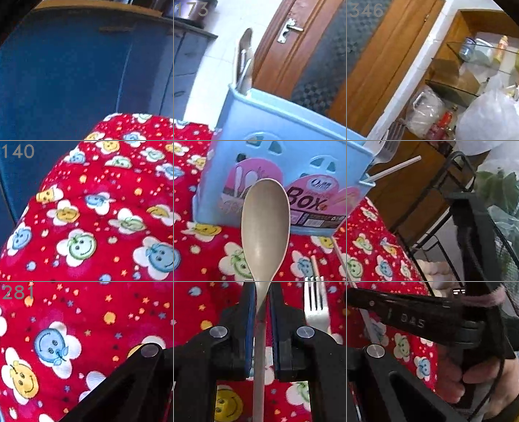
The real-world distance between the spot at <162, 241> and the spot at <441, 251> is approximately 0.769 m.
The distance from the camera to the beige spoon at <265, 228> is 0.133 m.
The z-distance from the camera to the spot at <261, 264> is 0.124 m.
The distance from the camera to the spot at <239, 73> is 0.177 m.
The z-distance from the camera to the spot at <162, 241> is 0.184 m.
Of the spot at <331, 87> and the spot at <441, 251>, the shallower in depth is the spot at <441, 251>.
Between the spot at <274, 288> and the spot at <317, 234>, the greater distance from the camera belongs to the spot at <317, 234>.
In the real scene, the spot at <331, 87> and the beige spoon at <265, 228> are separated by 1.392 m, point to point.
